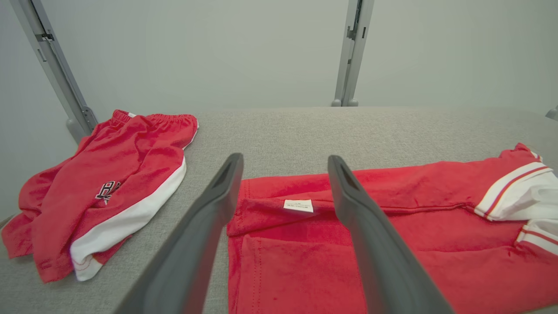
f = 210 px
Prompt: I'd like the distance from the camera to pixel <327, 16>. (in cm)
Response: Maybe 69.6 cm.

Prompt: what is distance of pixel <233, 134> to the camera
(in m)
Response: That's 0.368 m.

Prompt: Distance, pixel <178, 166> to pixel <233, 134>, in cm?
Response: Close to 11.5 cm.

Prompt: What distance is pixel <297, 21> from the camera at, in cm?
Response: About 69.8 cm.

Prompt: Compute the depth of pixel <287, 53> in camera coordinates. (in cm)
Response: 75.2 cm from the camera.

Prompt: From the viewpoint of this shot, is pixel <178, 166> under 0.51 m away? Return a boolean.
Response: true

